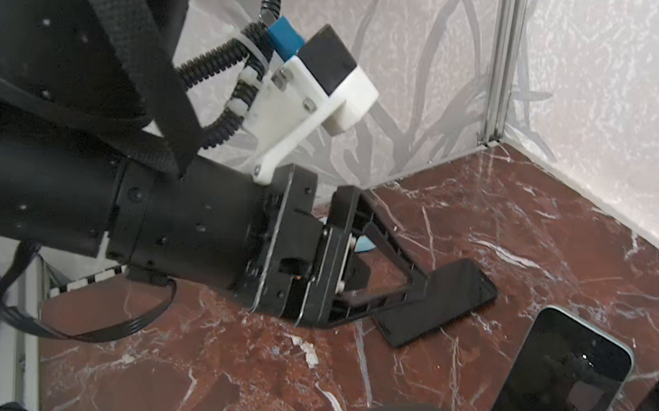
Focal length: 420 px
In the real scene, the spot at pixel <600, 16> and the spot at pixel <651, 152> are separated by 189 millimetres, point to point.
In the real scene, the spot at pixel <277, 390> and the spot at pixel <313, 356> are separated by 47 millimetres, point to point.
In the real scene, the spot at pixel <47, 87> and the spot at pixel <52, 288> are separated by 545 millimetres, point to point.
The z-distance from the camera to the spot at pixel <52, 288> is 622 millimetres.
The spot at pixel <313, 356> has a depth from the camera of 438 millimetres.
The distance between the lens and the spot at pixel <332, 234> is 200 millimetres.
